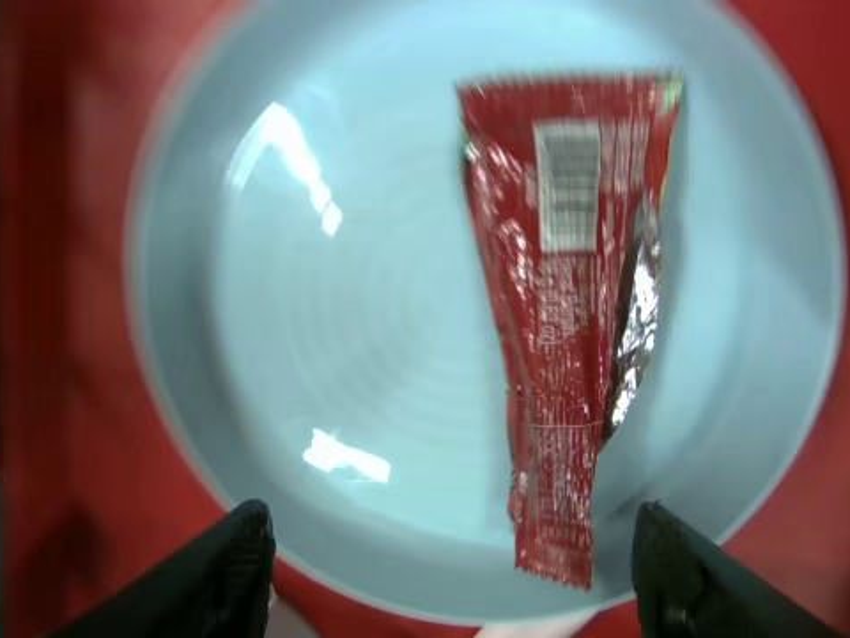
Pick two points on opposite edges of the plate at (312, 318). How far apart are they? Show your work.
Physical size: about 18.7 cm
Edges: (131, 311), (842, 311)
Size in pixels = 842 - 131 = 711 px
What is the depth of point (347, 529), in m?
0.183
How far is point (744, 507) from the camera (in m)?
0.145
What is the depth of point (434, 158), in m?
0.159
